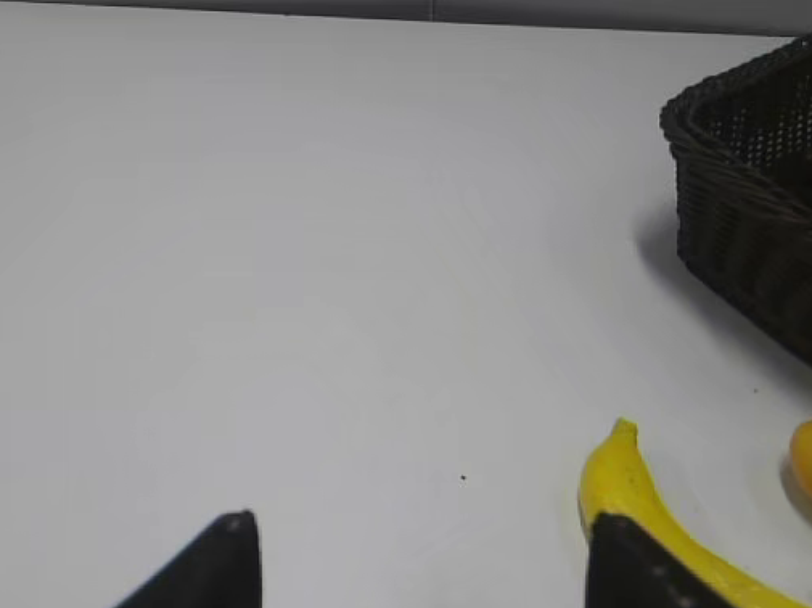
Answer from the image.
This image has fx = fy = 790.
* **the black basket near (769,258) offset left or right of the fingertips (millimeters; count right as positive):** +185
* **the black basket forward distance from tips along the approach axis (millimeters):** 311
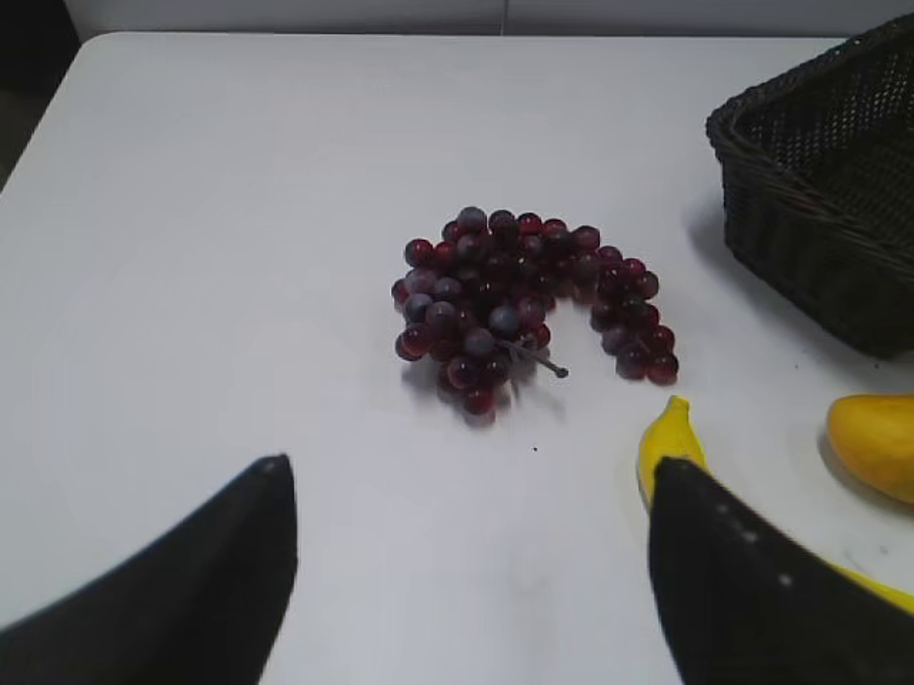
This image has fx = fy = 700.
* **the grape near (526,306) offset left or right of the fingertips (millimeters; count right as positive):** +35
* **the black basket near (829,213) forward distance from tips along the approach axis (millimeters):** 283
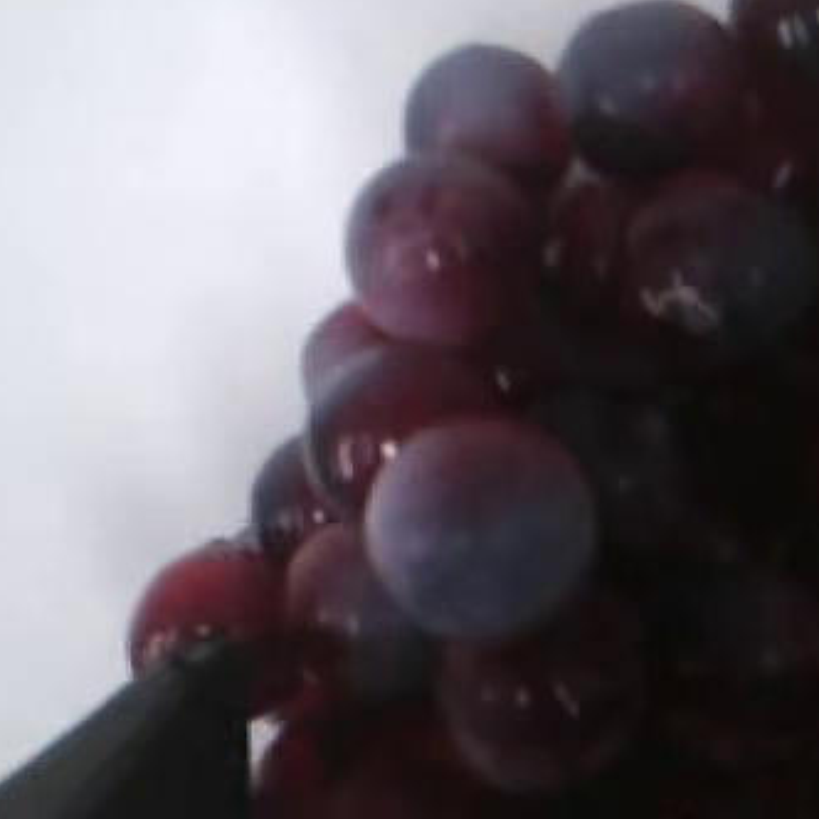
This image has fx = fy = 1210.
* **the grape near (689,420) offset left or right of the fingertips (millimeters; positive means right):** +12
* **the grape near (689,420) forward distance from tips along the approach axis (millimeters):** 9
